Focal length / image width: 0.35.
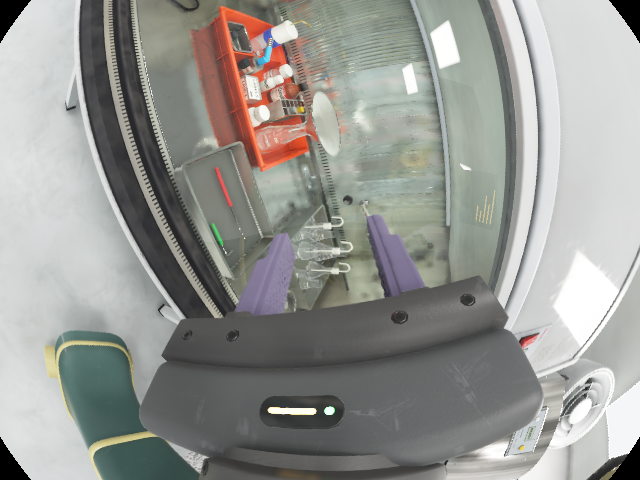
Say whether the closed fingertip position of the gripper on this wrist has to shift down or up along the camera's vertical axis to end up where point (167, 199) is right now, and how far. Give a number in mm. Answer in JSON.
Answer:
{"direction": "up", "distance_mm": 65}

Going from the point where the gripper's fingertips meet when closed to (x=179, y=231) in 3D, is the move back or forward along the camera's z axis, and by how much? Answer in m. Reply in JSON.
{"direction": "forward", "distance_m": 0.187}

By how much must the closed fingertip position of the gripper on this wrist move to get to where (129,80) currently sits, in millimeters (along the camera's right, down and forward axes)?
(-315, -256, 54)

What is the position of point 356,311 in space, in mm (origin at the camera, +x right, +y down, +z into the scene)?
(10, 20, 62)

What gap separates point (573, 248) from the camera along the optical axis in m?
0.188

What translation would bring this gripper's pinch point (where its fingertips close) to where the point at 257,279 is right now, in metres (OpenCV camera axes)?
(-0.038, 0.022, -0.042)

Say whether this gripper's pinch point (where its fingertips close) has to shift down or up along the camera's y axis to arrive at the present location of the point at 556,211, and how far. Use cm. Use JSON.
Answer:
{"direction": "up", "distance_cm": 3.5}

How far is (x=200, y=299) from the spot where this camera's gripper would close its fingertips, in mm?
441

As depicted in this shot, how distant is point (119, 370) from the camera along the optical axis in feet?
1.657

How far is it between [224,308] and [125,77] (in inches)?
18.86

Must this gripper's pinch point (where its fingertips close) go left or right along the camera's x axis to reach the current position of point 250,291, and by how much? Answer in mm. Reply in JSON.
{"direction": "left", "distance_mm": 39}

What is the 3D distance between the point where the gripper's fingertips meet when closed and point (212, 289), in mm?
345

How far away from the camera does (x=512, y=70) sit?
12.2 cm

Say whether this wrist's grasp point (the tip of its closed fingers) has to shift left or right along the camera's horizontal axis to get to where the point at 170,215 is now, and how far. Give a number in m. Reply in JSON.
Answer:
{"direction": "left", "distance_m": 0.258}

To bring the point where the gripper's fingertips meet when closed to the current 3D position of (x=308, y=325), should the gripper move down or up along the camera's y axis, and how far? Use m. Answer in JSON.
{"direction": "down", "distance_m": 0.026}

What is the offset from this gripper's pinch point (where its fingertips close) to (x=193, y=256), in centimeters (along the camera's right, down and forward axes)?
(-23.5, 3.2, 21.3)

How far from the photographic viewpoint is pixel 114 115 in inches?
9.82

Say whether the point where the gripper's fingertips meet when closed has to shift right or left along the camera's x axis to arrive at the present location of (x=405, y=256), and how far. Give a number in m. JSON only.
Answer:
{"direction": "right", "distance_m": 0.033}
